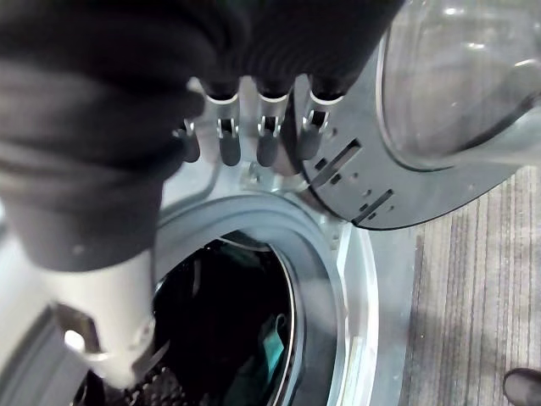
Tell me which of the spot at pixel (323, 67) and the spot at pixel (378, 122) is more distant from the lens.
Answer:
spot at pixel (378, 122)
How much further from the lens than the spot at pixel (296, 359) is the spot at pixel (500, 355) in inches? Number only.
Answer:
9.6
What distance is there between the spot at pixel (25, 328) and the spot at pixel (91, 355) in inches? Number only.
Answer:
1.8
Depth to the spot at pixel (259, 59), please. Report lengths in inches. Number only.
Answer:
2.7
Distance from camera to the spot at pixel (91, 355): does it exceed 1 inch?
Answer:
yes
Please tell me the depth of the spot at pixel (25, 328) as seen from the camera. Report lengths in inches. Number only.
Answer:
3.9
